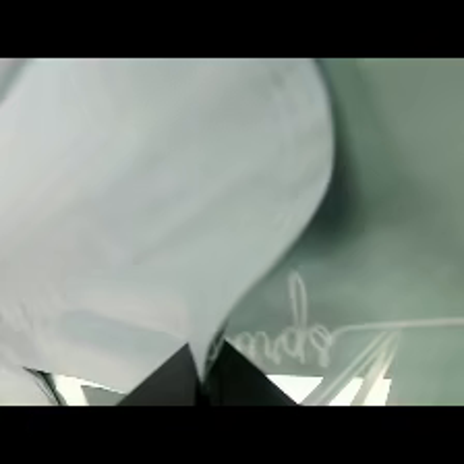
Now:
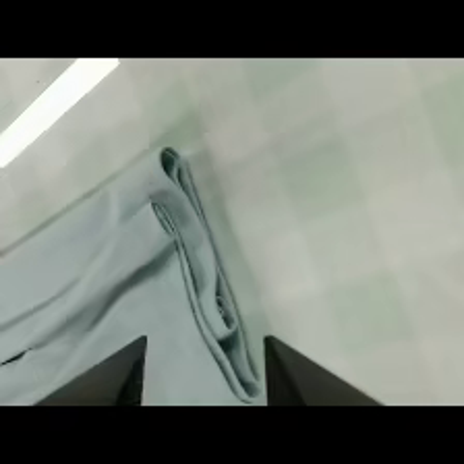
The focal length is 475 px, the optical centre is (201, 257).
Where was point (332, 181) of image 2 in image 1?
out of view
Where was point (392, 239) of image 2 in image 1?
out of view
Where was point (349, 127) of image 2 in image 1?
out of view
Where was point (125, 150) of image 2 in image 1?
out of view
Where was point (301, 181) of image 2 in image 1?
out of view
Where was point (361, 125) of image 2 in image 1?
out of view
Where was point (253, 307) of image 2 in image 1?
out of view
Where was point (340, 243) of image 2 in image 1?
out of view
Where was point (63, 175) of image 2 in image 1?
out of view
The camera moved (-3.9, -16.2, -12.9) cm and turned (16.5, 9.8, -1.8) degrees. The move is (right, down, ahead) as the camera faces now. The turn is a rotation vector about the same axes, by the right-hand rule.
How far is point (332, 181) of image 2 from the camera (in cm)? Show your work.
In image 1: out of view, so can't triangulate
Depth by eye ~ 26.6 cm
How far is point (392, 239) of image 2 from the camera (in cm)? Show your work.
In image 1: out of view, so can't triangulate
Depth by eye ~ 25.4 cm
